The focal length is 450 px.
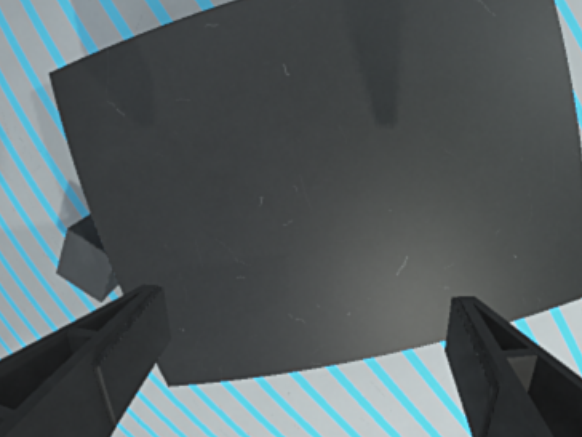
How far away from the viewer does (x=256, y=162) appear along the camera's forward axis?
6.72 inches

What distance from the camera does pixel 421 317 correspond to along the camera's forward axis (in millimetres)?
184

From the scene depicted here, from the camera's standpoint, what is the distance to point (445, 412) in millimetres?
282

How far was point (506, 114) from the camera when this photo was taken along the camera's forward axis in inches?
6.02

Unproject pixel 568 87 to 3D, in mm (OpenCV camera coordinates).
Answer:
(108, -49, 146)

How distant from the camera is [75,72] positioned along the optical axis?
0.551 ft

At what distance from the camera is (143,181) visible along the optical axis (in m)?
0.179

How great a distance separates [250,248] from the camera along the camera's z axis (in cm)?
18.3

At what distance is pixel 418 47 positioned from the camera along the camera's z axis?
14.9 cm
